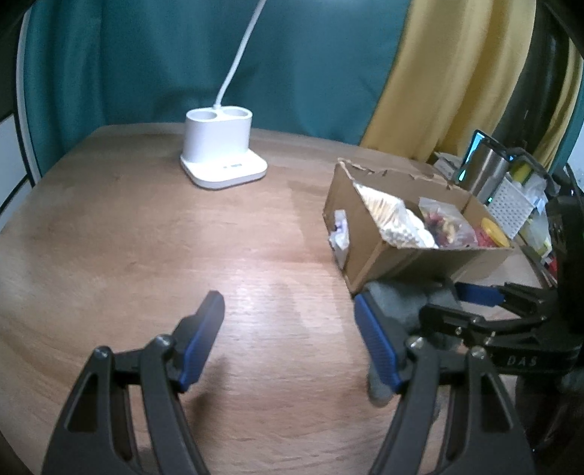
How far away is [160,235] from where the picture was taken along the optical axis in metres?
0.187

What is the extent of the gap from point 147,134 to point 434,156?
0.716 meters

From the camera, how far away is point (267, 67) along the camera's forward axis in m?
0.334

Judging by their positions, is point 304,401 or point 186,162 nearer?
point 304,401

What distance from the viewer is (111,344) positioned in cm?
10.8

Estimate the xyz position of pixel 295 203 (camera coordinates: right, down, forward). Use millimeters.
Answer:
(4, -39, 268)

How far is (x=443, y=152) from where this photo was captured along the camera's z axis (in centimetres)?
56.8

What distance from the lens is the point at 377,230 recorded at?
154 mm

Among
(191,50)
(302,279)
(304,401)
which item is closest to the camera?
(304,401)

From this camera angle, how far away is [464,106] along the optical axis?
0.442 m

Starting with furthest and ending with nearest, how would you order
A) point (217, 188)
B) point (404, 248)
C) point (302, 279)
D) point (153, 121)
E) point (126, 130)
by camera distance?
point (153, 121) > point (126, 130) > point (217, 188) > point (302, 279) > point (404, 248)

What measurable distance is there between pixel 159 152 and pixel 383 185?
314 millimetres

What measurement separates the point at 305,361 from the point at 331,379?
0.075 ft

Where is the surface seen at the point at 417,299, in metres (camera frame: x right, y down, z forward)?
(0.096, 0.047, 0.152)

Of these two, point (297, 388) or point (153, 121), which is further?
point (153, 121)

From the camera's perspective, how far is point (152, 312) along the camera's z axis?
0.137 metres

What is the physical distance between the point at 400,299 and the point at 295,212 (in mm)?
148

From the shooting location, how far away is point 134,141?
11.89 inches

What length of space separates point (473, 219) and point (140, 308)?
43.2cm

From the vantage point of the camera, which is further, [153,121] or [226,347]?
[153,121]

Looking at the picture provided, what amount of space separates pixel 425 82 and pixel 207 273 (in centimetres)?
54.4

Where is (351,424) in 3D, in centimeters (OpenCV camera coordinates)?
(3.9, 12.3, 11.0)

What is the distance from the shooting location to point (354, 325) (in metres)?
0.169
